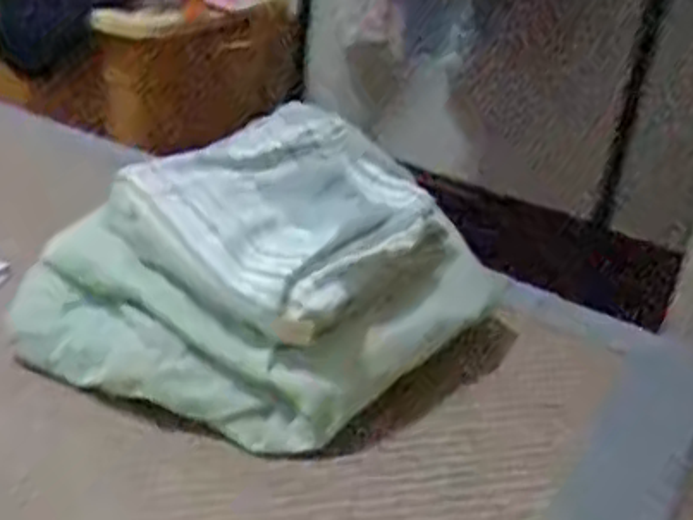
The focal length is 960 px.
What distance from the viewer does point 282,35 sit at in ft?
6.094

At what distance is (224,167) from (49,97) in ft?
4.988

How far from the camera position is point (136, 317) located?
1.810ft

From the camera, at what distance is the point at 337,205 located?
597mm

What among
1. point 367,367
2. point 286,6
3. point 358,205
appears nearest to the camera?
point 367,367

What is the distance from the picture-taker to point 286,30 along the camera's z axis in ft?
6.042

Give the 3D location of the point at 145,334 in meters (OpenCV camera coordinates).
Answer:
(-0.113, 0.042, 0.545)

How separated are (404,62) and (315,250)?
984 mm

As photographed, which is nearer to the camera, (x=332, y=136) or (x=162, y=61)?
(x=332, y=136)

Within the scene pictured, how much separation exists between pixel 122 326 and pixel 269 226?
0.330ft

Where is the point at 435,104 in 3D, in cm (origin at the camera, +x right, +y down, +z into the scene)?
(13.2, -23.0, 141.0)

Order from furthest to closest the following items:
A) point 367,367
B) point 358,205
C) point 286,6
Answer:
point 286,6
point 358,205
point 367,367

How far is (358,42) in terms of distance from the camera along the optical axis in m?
1.599

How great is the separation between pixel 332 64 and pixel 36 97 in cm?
67.4

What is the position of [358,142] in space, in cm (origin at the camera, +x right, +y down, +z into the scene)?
(0.8, -8.1, 65.6)

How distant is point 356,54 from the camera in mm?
1609

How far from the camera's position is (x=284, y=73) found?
1899 mm

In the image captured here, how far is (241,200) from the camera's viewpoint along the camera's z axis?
57.5 cm

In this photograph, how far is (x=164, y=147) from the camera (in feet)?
6.459

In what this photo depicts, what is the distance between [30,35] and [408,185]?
61.10 inches

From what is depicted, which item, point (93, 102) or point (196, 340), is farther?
point (93, 102)

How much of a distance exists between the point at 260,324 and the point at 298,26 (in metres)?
1.405

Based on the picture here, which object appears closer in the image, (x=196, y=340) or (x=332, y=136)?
(x=196, y=340)
